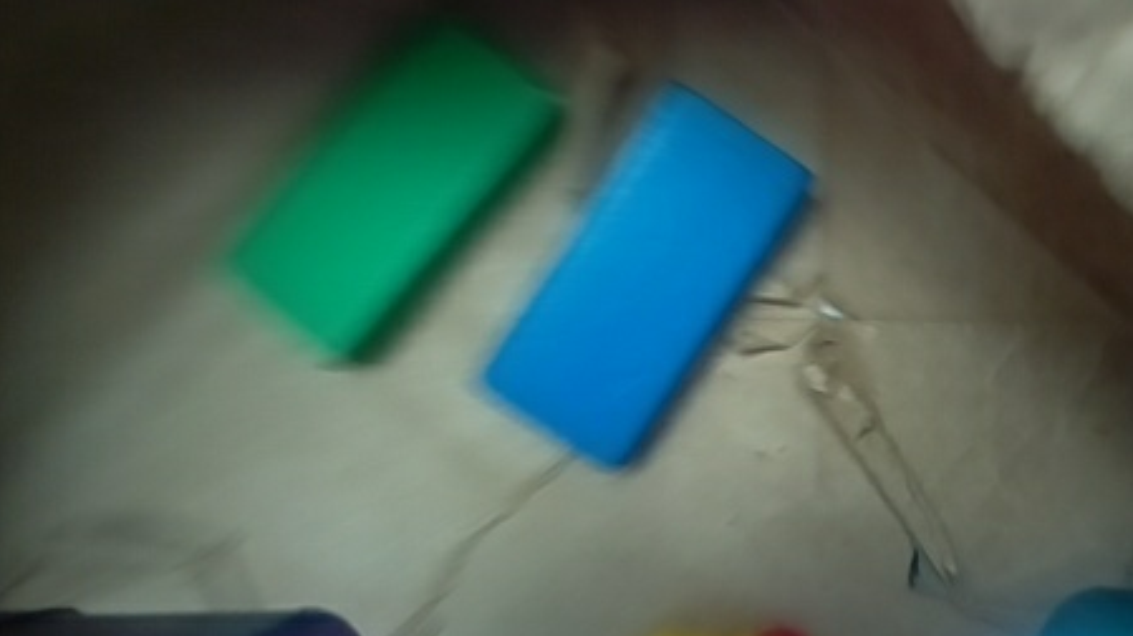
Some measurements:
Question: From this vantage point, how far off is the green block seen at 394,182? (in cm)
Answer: 14.4 centimetres

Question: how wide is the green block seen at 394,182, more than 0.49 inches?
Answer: Yes

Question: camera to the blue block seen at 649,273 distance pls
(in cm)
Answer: 13.8 centimetres

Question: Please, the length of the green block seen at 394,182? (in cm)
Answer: 6.1 centimetres

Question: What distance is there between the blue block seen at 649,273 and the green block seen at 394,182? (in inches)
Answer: 1.9 inches

